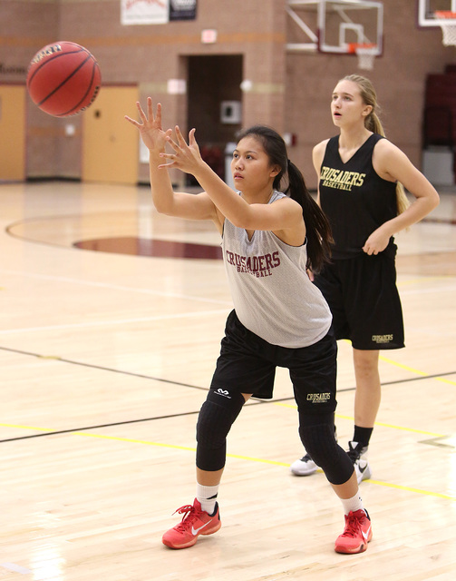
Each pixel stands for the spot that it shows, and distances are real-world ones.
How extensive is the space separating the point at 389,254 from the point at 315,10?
27.3 m

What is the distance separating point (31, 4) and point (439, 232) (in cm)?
1638

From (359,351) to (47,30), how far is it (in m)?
32.7

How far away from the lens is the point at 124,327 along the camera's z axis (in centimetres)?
1207

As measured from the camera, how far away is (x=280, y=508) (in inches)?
242

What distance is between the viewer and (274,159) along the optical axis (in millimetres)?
5318

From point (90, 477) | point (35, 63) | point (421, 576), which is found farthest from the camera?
point (35, 63)

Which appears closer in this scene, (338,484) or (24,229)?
(338,484)

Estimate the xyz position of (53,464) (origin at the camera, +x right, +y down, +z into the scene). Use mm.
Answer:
(-702, 700, 6843)

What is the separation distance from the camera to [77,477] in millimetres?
6585

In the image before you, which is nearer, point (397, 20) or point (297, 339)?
point (297, 339)

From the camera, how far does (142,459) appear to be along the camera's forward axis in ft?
23.0

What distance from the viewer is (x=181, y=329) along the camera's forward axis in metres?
12.0

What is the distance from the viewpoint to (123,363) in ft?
33.3

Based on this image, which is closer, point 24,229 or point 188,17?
point 24,229

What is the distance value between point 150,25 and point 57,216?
11.4m

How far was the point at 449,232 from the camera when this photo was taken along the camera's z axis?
24.7 meters

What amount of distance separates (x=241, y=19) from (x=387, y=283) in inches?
1082

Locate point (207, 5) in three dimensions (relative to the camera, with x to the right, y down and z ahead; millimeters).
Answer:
(-427, -5819, 34723)

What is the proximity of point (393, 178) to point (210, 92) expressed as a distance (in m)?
32.5

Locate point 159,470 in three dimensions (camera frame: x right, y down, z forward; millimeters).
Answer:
(-276, 721, 6797)

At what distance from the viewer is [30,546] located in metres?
5.34

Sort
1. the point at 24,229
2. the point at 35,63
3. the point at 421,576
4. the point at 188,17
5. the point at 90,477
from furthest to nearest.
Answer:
the point at 188,17
the point at 24,229
the point at 35,63
the point at 90,477
the point at 421,576
